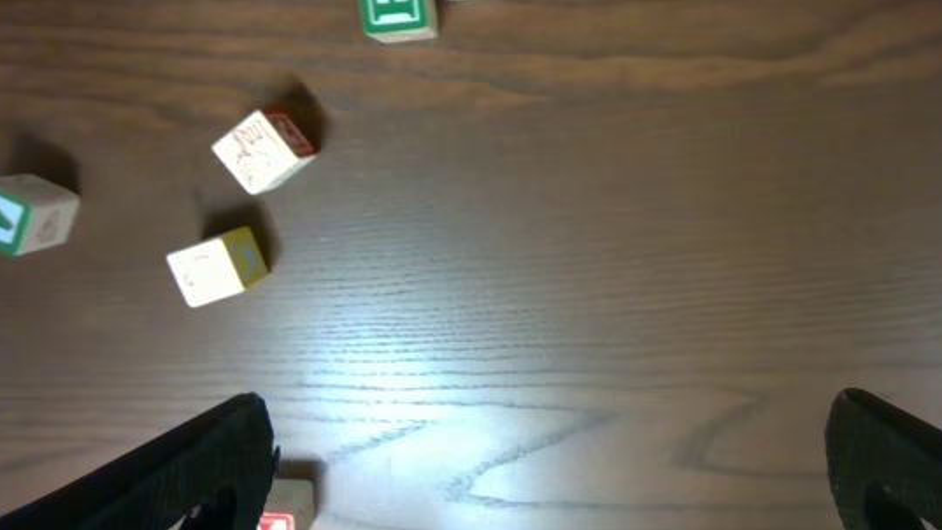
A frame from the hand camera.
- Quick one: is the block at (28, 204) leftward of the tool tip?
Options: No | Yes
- Yes
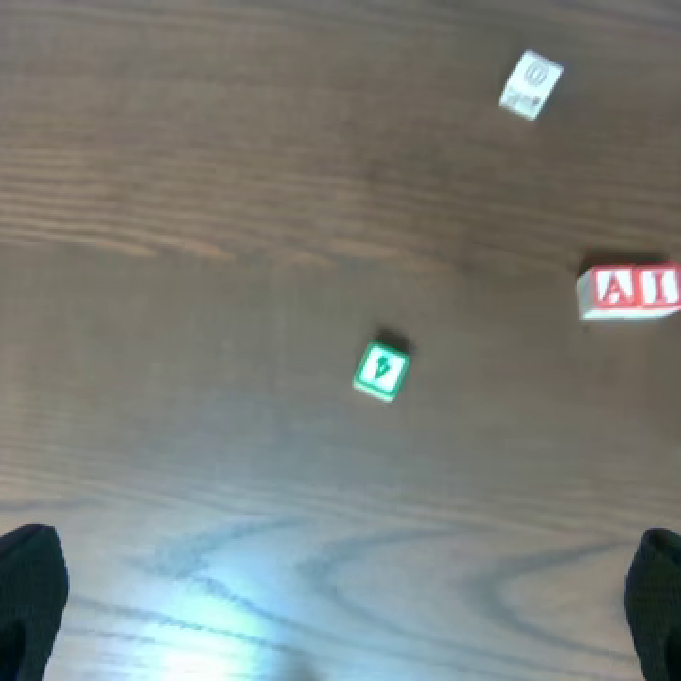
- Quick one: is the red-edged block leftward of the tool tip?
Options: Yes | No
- No
